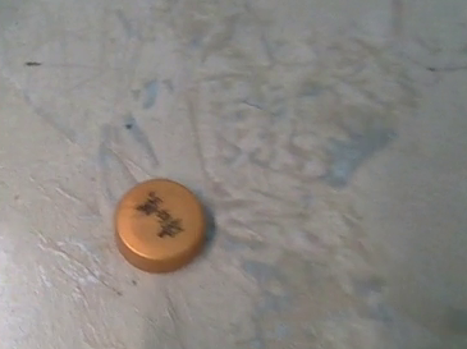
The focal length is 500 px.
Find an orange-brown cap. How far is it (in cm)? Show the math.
Pixel: (160, 223)
Edges: (161, 179), (161, 271)
Size in the image = 271 − 179 = 92 px
Actual size ≈ 3.1 cm
Depth = focal length × actual size ÷ size in the image = 500 × 3.1 ÷ 92 = 16.8 cm
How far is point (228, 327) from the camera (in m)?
0.159
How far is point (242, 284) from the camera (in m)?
0.164
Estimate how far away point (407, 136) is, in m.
0.185
